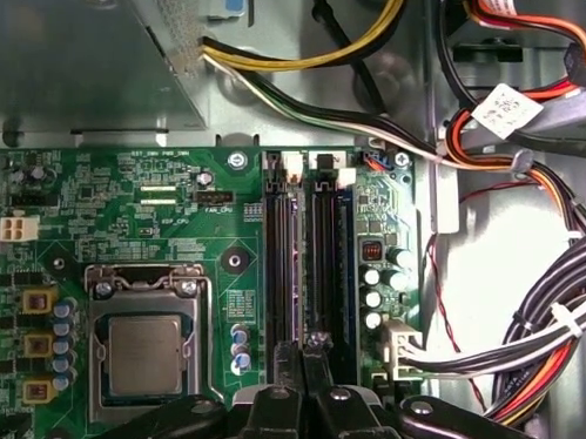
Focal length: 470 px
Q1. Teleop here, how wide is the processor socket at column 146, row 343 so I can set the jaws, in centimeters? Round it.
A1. Approx. 3 centimeters

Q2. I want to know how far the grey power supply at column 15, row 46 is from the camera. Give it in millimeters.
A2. Approx. 97 millimeters

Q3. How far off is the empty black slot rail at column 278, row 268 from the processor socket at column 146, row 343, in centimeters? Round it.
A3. Approx. 6 centimeters

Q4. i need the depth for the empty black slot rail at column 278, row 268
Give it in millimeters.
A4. Approx. 200 millimeters

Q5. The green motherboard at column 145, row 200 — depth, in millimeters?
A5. Approx. 201 millimeters

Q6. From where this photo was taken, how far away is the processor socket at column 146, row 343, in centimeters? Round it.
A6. Approx. 19 centimeters

